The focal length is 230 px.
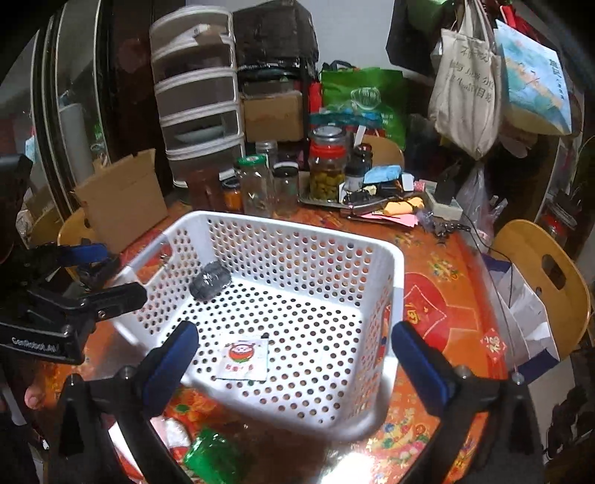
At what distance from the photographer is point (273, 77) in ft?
2.295

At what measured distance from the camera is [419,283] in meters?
0.356

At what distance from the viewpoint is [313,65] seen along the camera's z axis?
2.573ft

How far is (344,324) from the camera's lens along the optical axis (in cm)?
29.8

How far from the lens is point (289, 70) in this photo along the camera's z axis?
27.43 inches

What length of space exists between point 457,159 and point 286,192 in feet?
2.293

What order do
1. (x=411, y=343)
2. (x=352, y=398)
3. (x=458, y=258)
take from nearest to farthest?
(x=411, y=343) < (x=352, y=398) < (x=458, y=258)

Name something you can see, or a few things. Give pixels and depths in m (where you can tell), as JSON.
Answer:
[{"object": "green packet", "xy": [212, 454]}, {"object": "white perforated basket", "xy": [394, 283], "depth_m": 0.200}]

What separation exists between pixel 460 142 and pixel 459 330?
22.40 inches

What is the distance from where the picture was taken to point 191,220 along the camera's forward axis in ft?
1.053

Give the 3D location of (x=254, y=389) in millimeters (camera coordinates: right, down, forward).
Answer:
(-46, 157, 233)

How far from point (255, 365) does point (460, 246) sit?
491mm

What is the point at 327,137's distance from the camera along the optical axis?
0.495 meters

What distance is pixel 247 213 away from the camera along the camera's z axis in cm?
51.5

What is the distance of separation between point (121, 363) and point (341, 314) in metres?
0.354

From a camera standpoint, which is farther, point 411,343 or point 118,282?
point 118,282

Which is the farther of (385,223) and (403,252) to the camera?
(385,223)

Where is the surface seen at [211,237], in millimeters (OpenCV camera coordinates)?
(-131, -29, 345)
